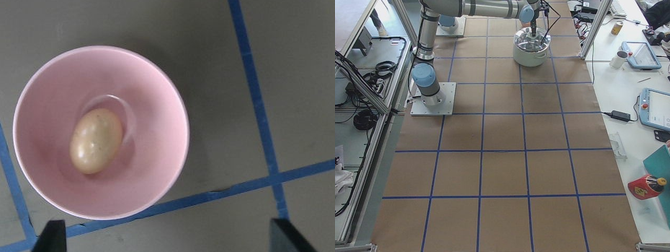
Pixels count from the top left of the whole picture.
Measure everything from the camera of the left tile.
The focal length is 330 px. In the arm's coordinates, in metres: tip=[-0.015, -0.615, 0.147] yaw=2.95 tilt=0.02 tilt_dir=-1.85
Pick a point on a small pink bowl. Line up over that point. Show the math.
Small pink bowl: pixel (152, 171)
Spot straight below the gripper: (154, 162)
Offset right in the picture ≈ -0.002 m
Offset up in the picture ≈ -0.007 m
Picture right, in the arm's axes = (cos(yaw), sin(yaw)) = (cos(2.95), sin(2.95)) = (-0.982, 0.190)
Picture up, in the arm's axes = (-sin(yaw), cos(yaw)) = (-0.190, -0.982)
Move = offset right · picture right + offset up · picture up = -0.002 · (-0.982, 0.190) + (-0.007) · (-0.190, -0.982) = (0.003, 0.006) m
Target = tip + move = (-0.015, -0.615) + (0.003, 0.006) = (-0.012, -0.609) m
Length of the move = √(0.003² + 0.006²) = 0.007 m
Lined up to begin with (within 0.02 m)? 0.007 < 0.02, so yes
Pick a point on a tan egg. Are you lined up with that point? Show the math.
Tan egg: pixel (95, 142)
Spot straight below the gripper: (154, 162)
Offset right in the picture ≈ -0.049 m
Offset up in the picture ≈ 0.019 m
Picture right, in the arm's axes = (cos(yaw), sin(yaw)) = (cos(2.95), sin(2.95)) = (-0.982, 0.190)
Picture up, in the arm's axes = (-sin(yaw), cos(yaw)) = (-0.190, -0.982)
Move = offset right · picture right + offset up · picture up = -0.049 · (-0.982, 0.190) + 0.019 · (-0.190, -0.982) = (0.045, -0.028) m
Target = tip + move = (-0.015, -0.615) + (0.045, -0.028) = (0.030, -0.643) m
Length of the move = √(0.045² + (-0.028)²) = 0.053 m
Lined up (within 0.02 m)? 0.053 ≥ 0.02, so no
